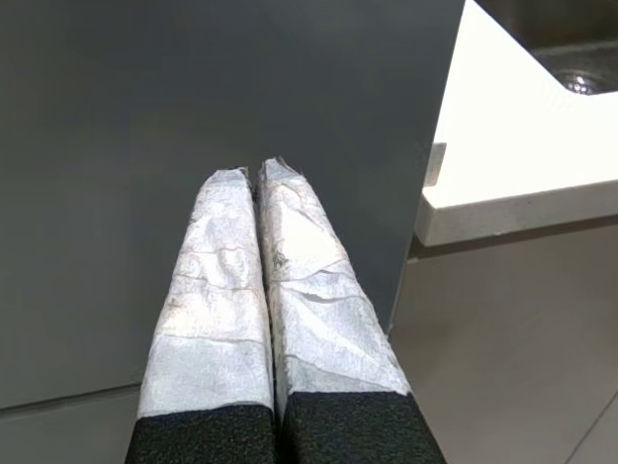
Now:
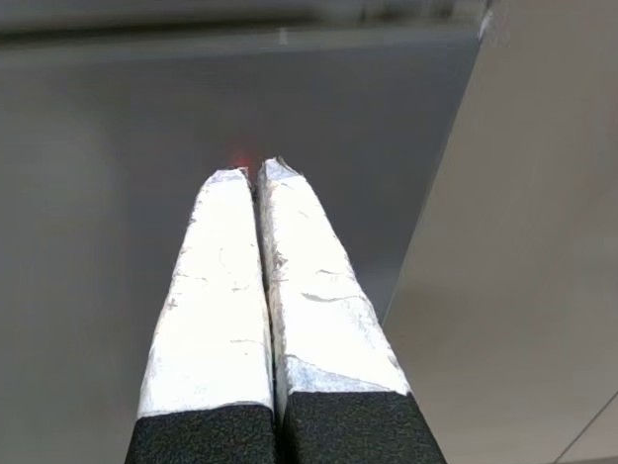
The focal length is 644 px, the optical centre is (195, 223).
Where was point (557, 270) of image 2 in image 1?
[492, 396]
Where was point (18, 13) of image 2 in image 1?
[104, 388]
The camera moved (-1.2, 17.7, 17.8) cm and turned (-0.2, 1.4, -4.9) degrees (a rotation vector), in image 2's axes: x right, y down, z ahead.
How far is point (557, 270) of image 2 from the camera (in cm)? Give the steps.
Match in image 1: (492, 396)
Lens distortion: small
With the camera's turn undone = (492, 396) rotated by (0.2, -1.4, 4.9) degrees = (457, 416)
Disparity in y = 416 - 270 = 146 px
Pixels from centre = 416 - 223 = 193 px
Depth = (focal length * move down - pixels from centre * move ahead) / disparity = (644 * 17.7 - 193 * 17.8) / 146 = (11398.8 - 3435.4) / 146 = 7963.4 / 146 = 54.5 cm
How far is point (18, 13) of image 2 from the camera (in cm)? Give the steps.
Match in image 1: (104, 388)
Lens distortion: small
With the camera's turn undone = (104, 388) rotated by (0.2, -1.4, 4.9) degrees = (74, 377)
Disparity in y = 377 - 13 = 364 px
Pixels from centre = 377 - 223 = 154 px
Depth = (focal length * move down - pixels from centre * move ahead) / disparity = (644 * 17.7 - 154 * 17.8) / 364 = (11398.8 - 2741.2) / 364 = 8657.6 / 364 = 23.8 cm
